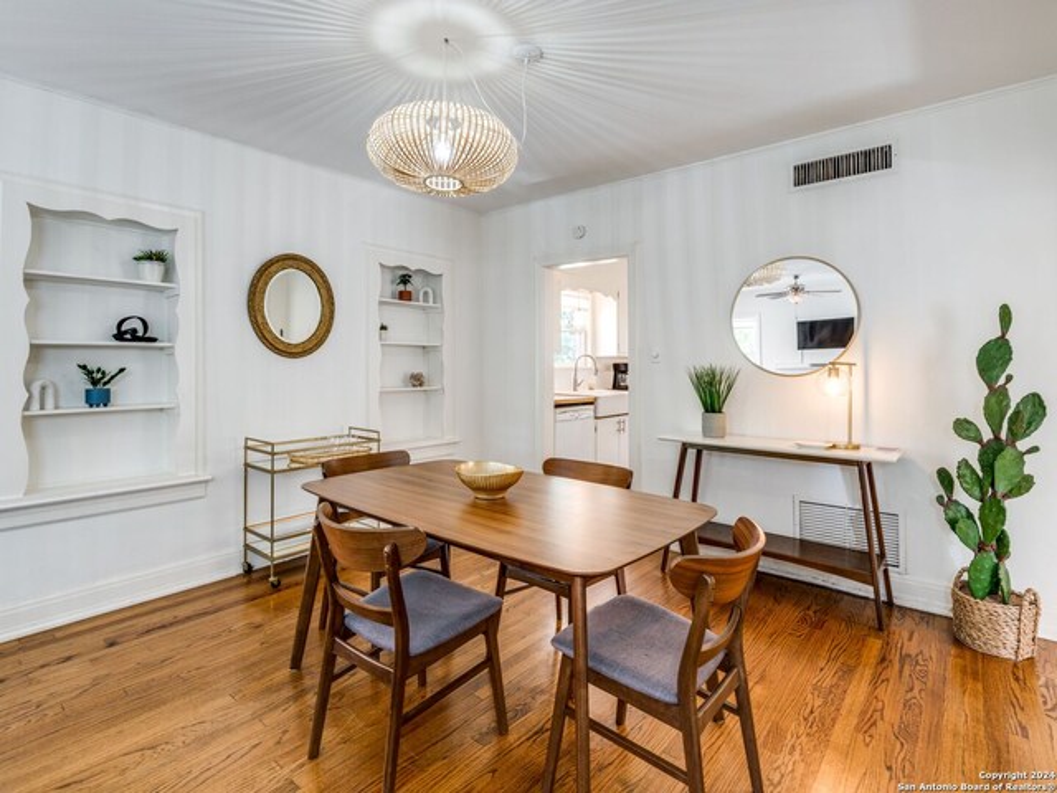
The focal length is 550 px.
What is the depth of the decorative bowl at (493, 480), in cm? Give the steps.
Edge pixels: (455, 472), (524, 472)
Actual size ≈ 25.0 cm
Size in the image = 524 - 455 = 69 px
Depth = focal length * actual size / size in the image = 550 * 25.0 / 69 = 199.3 cm
